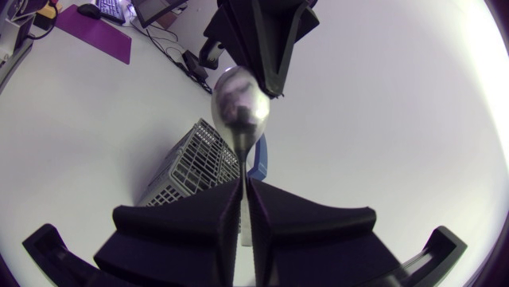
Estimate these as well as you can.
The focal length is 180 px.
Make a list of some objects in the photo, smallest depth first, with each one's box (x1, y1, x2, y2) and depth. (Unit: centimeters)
blue plastic object: [247, 134, 268, 181], 20.7 cm
black power adapter: [182, 50, 208, 82], 99.0 cm

